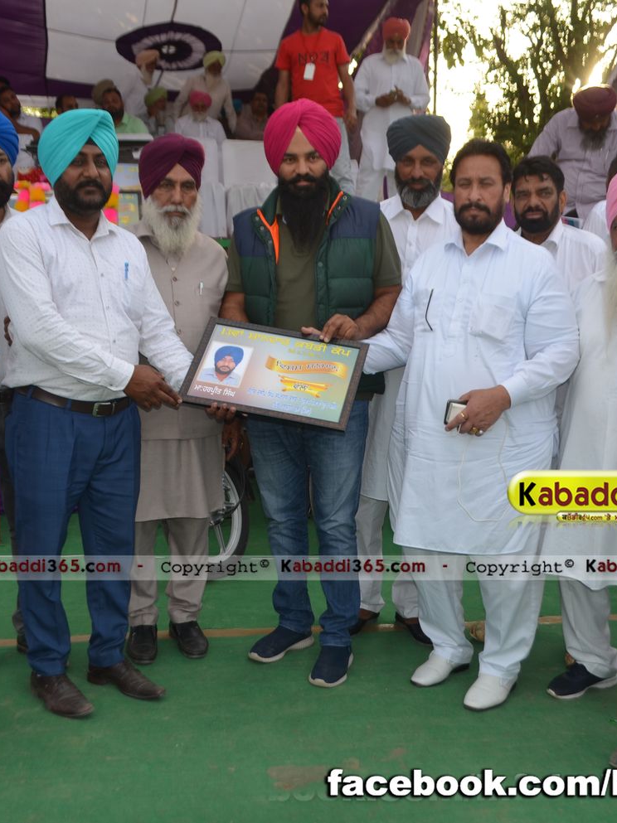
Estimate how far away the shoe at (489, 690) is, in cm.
298.6
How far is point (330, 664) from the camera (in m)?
3.100
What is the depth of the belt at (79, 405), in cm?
284.0
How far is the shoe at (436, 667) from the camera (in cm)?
316.6
